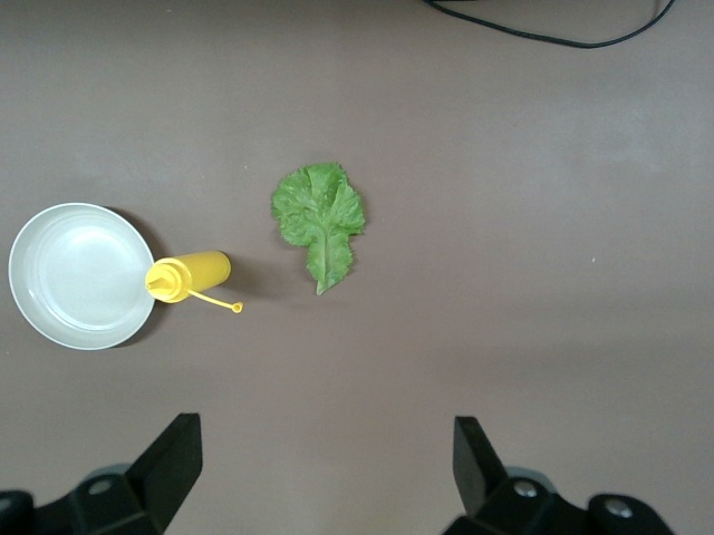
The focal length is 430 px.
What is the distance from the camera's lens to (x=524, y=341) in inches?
23.49

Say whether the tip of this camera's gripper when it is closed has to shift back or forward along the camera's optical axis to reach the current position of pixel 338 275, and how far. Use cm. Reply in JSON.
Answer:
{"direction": "forward", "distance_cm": 41.6}

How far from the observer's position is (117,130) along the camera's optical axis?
569 mm

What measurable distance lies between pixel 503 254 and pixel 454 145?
0.160 m

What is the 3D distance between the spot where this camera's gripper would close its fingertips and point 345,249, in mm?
418

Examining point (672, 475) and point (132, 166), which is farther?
point (672, 475)

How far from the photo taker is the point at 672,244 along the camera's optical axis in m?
0.577

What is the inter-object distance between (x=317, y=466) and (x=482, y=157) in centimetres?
49.1

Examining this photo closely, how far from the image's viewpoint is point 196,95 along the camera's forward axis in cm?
56.2

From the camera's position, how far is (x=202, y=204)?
1.903 feet

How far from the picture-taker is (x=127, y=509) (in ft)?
0.320

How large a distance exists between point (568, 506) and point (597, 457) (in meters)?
0.624

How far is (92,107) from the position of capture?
1.857ft

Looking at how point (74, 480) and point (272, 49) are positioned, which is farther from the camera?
point (74, 480)

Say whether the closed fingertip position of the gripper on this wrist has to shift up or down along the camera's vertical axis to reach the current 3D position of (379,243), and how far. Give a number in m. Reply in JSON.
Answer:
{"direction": "up", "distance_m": 0.094}

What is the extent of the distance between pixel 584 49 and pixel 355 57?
293 millimetres

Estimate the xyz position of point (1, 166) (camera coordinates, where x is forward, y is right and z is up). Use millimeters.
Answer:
(577, -483, 139)

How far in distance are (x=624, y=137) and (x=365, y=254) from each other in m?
0.372

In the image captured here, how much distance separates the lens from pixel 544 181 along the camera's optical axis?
0.569 metres

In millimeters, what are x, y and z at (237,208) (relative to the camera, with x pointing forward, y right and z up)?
(581, -165, 81)

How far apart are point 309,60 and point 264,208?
0.657 feet

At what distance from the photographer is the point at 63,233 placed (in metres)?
0.579

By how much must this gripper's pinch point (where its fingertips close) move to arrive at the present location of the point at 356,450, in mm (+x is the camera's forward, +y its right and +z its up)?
(457, 6, -202)

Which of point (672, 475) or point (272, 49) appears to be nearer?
point (272, 49)

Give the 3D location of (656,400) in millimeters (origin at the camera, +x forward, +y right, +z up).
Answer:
(604, 419, -186)
